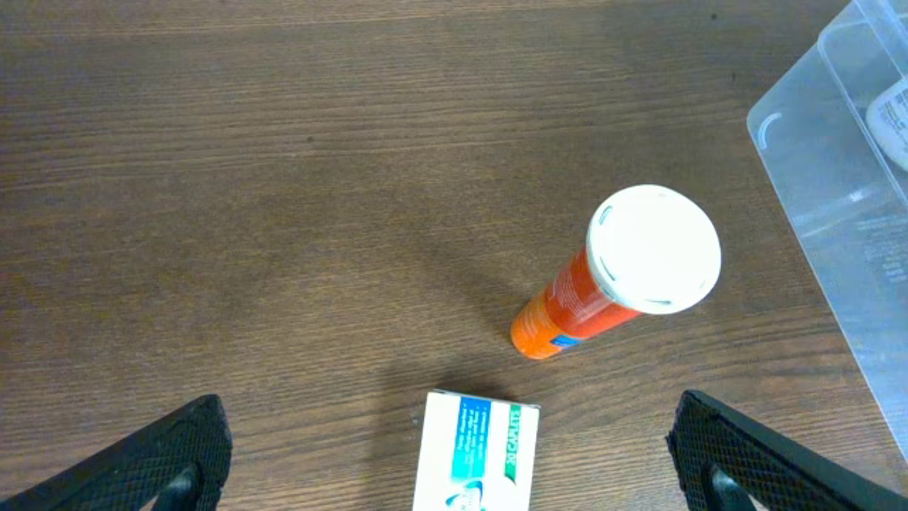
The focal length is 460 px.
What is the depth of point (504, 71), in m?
0.302
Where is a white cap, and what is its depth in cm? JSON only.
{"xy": [654, 253], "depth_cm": 11.6}
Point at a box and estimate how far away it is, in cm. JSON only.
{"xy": [477, 452], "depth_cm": 19.9}
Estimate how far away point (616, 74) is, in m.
0.307
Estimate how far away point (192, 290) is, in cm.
24.4
